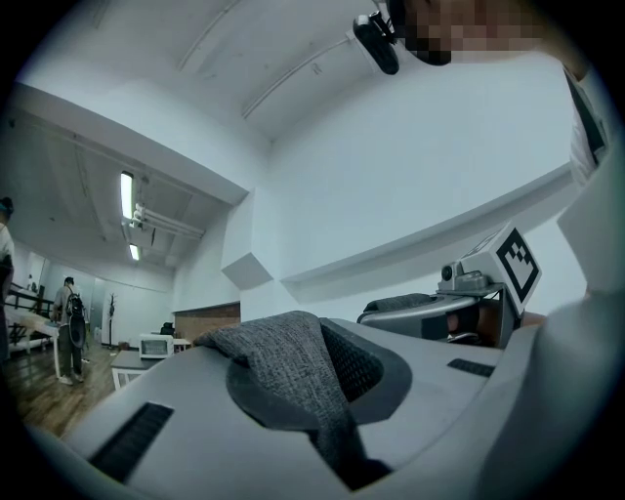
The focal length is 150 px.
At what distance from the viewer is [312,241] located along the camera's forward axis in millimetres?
796

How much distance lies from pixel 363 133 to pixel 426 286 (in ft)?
3.236

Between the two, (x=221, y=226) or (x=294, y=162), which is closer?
(x=294, y=162)

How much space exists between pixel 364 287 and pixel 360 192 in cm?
47.9

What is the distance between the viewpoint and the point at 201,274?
205.2 centimetres

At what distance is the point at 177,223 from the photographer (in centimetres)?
214.0

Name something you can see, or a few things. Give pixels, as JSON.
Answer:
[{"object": "grey woven shoulder strap", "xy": [293, 355]}]

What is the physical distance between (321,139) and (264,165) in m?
0.660

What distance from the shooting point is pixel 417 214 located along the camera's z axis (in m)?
0.520

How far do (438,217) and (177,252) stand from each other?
576.1 cm

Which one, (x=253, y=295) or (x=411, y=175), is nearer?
(x=411, y=175)

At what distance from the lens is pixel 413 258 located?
1.976 feet

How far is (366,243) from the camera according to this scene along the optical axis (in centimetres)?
61.4

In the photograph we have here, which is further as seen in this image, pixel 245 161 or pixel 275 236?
pixel 245 161

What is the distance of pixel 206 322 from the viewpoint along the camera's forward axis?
191.3 cm

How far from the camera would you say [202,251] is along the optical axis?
2.357m

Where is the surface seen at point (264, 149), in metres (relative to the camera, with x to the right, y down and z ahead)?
(-0.564, -1.115, 1.455)

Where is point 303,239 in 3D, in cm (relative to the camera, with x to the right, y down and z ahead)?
(-6.1, -4.7, 84.3)
